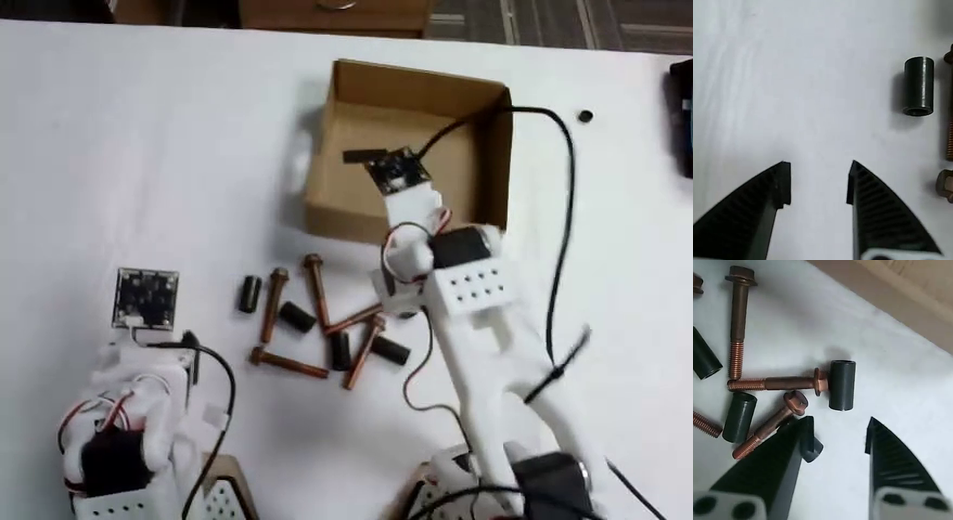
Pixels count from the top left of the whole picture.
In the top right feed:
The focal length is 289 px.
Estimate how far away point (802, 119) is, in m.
0.204
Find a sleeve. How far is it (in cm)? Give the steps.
Pixel: (918, 85)
Endpoints: (918, 116), (919, 56)
Size in pixels = sqrt((919 - 918)^2 + (116 - 56)^2) = 60 px
Real size ≈ 3.7 cm
Distance from the camera = focal length * real size / size in pixels = 289 * 3.7 / 60 = 17.8 cm
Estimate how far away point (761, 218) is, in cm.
9.9
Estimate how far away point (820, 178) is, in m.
0.190
